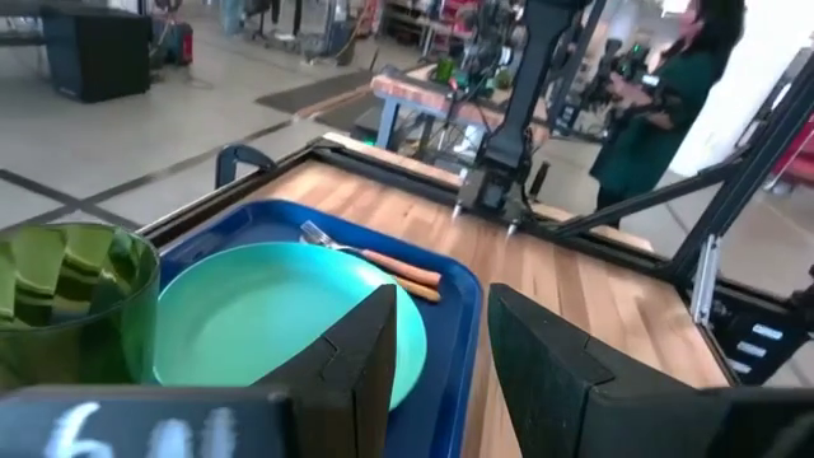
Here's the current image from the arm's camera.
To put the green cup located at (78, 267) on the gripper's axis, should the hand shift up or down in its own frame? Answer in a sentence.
Go down.
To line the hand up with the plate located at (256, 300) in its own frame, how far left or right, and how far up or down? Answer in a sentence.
Go 0.175 m to the left and 0.162 m down.
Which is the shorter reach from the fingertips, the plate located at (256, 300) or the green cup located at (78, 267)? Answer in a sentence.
The green cup is the nearer one.
